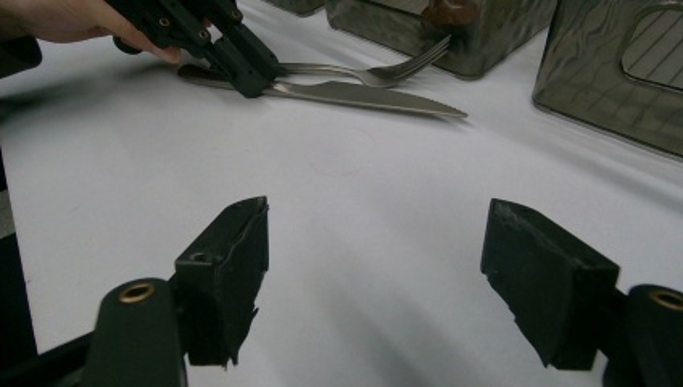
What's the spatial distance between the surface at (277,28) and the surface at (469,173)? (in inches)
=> 9.3 inches
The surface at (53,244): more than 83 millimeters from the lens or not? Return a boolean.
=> true
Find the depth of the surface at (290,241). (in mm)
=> 165 millimeters
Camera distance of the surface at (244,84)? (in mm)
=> 240 millimeters
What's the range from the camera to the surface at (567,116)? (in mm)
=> 181 millimeters
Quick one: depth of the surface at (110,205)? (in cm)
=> 20.5 centimeters
